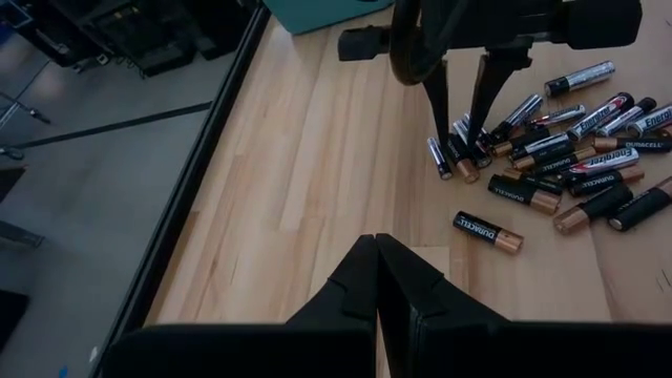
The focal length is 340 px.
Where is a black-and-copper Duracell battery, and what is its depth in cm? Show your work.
Pixel: (507, 240)
Endpoints: (454, 218), (521, 247)
Apparent span = √((521 - 454)² + (247 - 218)²) = 73 px
Physical span ≈ 4.9 cm
Depth = focal length · physical span / apparent span = 340 · 4.9 / 73 = 22.8 cm
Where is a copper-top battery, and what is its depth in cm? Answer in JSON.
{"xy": [515, 190], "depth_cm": 25.1}
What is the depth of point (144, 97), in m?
2.573
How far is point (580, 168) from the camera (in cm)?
24.0
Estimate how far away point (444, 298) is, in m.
0.065
